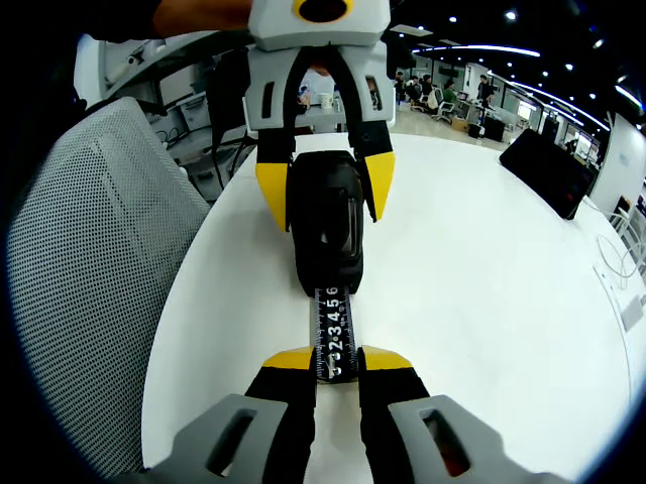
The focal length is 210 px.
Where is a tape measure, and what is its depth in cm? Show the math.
Position in the image: (333, 317)
Opposite edges: (314, 336), (354, 334)
Apparent span = sqrt((354 - 314)^2 + (336 - 334)^2) = 40 px
Physical span: about 2.4 cm
Distance from the camera = focal length * physical span / apparent span = 210 * 2.4 / 40 = 12.6 cm
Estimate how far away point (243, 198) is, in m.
0.258
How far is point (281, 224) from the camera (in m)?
0.142
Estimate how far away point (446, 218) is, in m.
0.215
